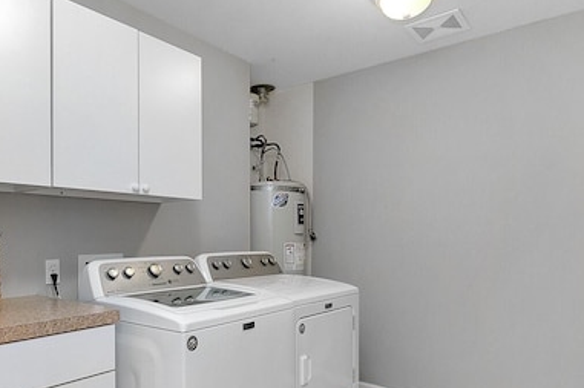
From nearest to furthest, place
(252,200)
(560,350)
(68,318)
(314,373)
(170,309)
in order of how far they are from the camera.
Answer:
1. (68,318)
2. (170,309)
3. (314,373)
4. (560,350)
5. (252,200)

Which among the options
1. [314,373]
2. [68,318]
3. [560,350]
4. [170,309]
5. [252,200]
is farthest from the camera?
[252,200]

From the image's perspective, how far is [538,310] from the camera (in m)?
2.76

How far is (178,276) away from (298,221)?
132 centimetres

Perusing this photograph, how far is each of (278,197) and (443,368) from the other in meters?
1.54

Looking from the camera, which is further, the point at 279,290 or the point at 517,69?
the point at 517,69

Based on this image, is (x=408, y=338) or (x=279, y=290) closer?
(x=279, y=290)

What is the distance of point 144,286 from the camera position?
6.44 ft

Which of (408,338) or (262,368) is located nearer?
(262,368)

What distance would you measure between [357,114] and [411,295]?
51.7 inches

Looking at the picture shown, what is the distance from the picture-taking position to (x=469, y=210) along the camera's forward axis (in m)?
2.99

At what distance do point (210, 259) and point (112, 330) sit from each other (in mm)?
1021

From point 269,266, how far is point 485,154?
4.76 feet

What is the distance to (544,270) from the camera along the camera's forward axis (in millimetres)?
2762

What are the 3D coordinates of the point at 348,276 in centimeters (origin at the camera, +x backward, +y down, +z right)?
(-339, 61, 39)

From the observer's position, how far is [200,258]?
7.90 ft

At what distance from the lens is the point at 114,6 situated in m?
2.29

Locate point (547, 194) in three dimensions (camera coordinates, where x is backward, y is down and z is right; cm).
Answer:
(-278, 2, 138)

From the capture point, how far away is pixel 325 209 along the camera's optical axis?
3.52 m

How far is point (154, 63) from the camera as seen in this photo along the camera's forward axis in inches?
80.0

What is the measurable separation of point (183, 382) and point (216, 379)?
0.15 m

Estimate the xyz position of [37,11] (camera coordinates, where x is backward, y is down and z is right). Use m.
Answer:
(-1.56, -0.65, -0.91)

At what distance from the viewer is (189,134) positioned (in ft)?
7.25
